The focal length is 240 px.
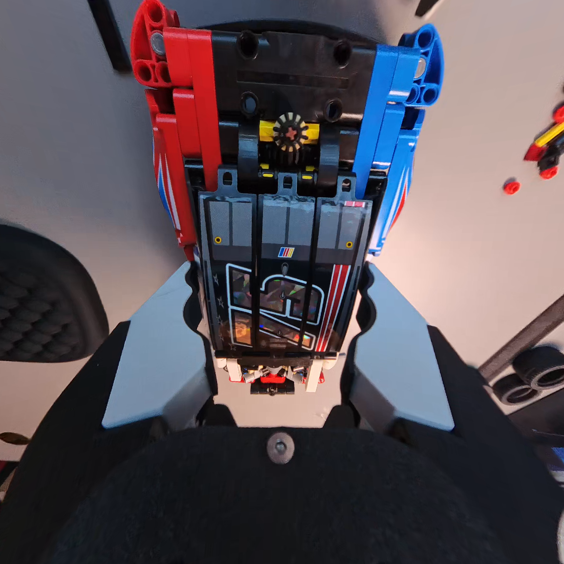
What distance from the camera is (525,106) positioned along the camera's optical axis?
0.427 feet

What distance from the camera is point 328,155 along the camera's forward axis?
9.4 cm

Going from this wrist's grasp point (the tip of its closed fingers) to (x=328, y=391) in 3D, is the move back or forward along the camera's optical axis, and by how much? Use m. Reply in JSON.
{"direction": "forward", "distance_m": 0.123}

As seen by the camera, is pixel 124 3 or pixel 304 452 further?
pixel 124 3

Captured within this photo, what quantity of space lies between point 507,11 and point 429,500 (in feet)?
0.640

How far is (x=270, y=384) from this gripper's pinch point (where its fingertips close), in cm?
10.0

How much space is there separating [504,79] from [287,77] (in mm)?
125

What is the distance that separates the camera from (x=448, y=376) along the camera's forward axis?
0.224ft

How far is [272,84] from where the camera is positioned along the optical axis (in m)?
0.086

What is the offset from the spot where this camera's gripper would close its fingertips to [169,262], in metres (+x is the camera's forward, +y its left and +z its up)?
(0.027, 0.085, 0.001)

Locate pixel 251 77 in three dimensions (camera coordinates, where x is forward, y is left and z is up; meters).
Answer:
(0.085, 0.011, 0.073)

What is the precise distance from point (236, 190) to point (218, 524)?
0.095m

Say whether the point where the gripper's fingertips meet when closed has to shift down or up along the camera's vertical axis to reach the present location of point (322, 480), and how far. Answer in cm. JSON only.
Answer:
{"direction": "down", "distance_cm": 5.2}

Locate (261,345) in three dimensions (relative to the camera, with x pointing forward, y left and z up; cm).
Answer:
(12.8, 1.1, -3.4)

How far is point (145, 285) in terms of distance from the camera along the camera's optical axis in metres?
0.190

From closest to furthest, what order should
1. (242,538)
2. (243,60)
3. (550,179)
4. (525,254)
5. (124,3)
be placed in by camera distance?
(242,538), (243,60), (124,3), (550,179), (525,254)

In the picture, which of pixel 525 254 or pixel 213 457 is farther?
pixel 525 254

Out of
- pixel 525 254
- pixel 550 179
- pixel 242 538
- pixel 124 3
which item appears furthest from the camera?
pixel 525 254

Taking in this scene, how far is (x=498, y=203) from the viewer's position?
0.159 m

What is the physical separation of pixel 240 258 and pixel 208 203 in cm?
2.6

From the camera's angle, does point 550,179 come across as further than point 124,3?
Yes

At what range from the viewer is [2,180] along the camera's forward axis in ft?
0.477

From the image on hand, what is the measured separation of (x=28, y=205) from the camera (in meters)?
0.154

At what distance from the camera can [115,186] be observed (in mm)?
149

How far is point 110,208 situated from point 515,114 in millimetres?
250

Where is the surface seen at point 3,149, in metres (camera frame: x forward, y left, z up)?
(0.136, 0.160, 0.076)

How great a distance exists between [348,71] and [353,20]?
0.181ft
